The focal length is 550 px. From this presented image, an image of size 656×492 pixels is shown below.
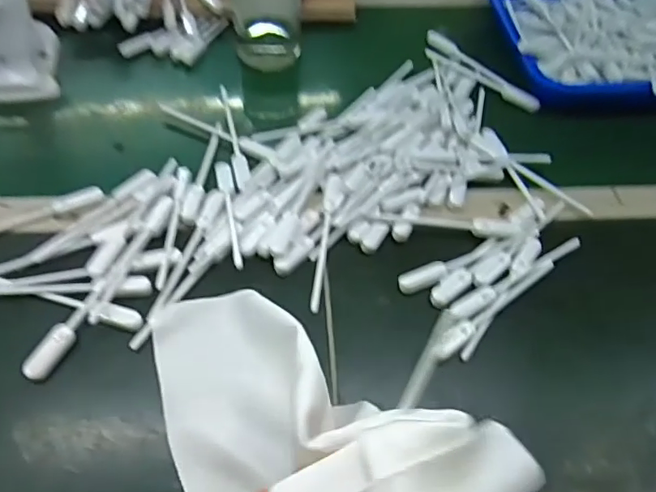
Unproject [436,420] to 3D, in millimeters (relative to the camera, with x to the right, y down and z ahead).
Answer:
(56, 91, 278)

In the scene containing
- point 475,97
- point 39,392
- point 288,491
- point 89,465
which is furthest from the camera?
point 475,97

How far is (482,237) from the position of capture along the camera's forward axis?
501 mm

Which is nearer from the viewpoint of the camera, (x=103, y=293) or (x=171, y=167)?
(x=103, y=293)

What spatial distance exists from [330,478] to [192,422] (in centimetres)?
16.5

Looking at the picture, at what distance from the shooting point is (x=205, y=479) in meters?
0.36

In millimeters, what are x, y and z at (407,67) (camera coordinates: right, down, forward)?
(95, -213, 673)

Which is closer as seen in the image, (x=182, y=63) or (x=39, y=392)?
(x=39, y=392)

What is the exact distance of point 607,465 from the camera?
15.31 inches

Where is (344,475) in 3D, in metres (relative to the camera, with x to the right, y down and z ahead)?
(0.008, 0.112, 0.259)

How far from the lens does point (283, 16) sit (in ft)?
2.12

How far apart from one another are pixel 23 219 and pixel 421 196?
0.36 m

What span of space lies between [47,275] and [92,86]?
0.34 m

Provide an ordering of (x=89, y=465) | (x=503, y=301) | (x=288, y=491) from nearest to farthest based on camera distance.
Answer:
(x=288, y=491) → (x=89, y=465) → (x=503, y=301)

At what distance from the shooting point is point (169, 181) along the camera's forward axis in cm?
51.9

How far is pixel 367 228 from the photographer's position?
0.50 metres

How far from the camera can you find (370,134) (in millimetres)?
557

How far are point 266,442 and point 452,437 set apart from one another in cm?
15.5

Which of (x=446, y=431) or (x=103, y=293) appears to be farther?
(x=103, y=293)

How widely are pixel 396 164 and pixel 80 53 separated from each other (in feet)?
1.44

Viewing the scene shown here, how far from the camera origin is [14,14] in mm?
589

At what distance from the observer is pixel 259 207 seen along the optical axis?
506 millimetres

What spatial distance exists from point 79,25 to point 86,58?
1.96 inches
